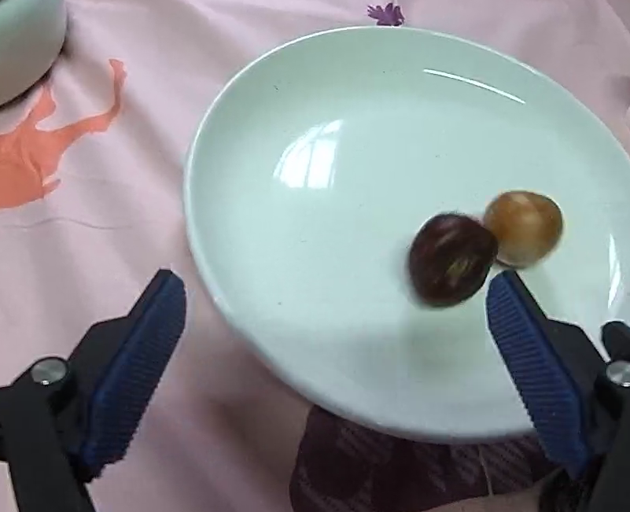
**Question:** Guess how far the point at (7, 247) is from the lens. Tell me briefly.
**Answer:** It's about 8.3 in away.

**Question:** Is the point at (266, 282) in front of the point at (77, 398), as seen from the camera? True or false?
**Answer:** false

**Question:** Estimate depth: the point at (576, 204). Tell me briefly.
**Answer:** About 10.3 in.

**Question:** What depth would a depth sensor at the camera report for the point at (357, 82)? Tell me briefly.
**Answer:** Roughly 11.1 in from the viewpoint.

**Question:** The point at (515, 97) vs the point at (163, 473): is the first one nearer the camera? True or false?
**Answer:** false

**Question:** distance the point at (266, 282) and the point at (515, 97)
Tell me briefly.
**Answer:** Roughly 8.0 in.

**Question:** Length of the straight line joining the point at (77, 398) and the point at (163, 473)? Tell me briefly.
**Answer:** Close to 4.7 in.

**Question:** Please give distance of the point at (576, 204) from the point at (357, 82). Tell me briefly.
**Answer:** roughly 6.1 in

